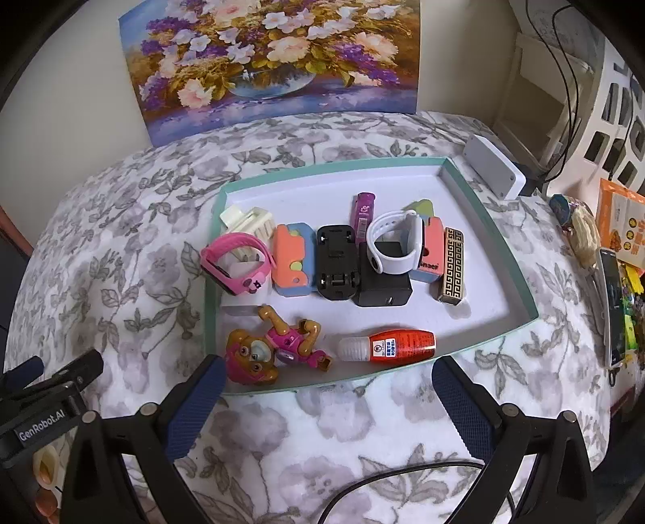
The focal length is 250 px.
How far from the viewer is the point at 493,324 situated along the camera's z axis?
19.6 centimetres

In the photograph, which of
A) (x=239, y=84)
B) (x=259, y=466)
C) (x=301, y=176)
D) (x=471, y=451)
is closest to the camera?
(x=471, y=451)

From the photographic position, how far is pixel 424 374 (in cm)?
18.4

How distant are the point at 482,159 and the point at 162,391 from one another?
0.493 m

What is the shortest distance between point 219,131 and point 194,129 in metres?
0.072

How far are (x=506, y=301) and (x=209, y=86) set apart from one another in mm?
589

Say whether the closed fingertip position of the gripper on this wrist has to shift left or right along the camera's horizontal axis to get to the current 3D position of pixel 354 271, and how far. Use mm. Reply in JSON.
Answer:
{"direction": "right", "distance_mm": 21}

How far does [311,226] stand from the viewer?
0.839 feet

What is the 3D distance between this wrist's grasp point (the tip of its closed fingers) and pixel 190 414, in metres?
0.078

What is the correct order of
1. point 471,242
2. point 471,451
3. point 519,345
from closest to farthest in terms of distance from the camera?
point 471,451 < point 519,345 < point 471,242

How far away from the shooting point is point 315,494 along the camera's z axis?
5.57 inches

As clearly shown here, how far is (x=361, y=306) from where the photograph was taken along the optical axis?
209 millimetres

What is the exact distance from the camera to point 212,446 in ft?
0.527

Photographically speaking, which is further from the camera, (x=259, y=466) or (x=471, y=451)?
(x=259, y=466)

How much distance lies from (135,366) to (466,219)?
0.406 metres

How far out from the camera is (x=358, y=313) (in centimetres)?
20.9

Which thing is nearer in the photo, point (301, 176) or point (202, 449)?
point (202, 449)

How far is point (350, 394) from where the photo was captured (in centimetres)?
18.1

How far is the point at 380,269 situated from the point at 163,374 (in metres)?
0.221

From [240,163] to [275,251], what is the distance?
19.7cm

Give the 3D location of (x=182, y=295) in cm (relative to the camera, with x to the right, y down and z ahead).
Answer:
(-15.3, 1.2, 22.9)

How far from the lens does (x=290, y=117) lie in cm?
39.5

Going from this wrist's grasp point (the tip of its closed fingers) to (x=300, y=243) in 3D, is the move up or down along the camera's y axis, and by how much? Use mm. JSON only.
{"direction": "up", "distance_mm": 73}

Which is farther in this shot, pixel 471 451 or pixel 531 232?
pixel 531 232

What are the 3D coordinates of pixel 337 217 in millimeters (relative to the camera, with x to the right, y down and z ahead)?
(11, -71, 260)

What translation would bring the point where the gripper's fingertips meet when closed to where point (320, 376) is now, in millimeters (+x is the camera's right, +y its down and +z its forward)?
(-6, 36, 58)

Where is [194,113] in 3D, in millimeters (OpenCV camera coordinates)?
(-276, -353, 369)
